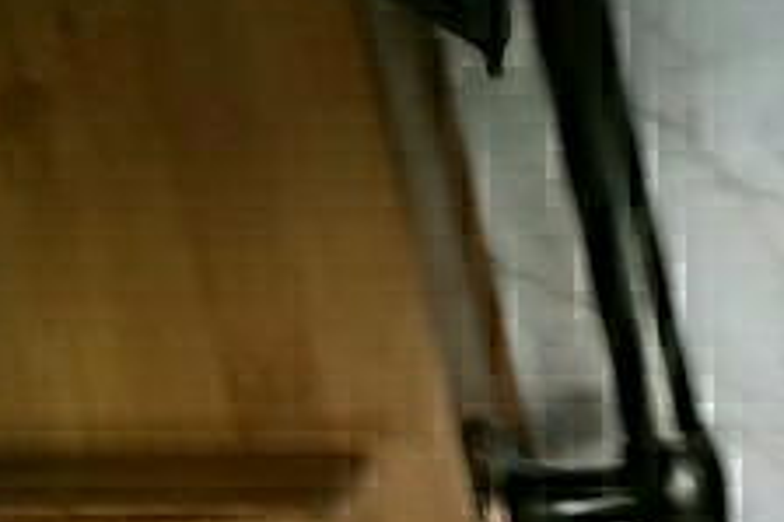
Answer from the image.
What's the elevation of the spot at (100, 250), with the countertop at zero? 12.8cm
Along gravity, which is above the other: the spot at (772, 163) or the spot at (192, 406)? the spot at (192, 406)
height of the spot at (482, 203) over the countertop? 0.0cm
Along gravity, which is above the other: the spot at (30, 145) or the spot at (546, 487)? the spot at (30, 145)
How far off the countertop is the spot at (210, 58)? 12.8cm
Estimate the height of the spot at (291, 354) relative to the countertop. 12.8cm
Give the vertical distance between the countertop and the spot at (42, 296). 12.8cm
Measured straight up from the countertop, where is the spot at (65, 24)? 12.7cm
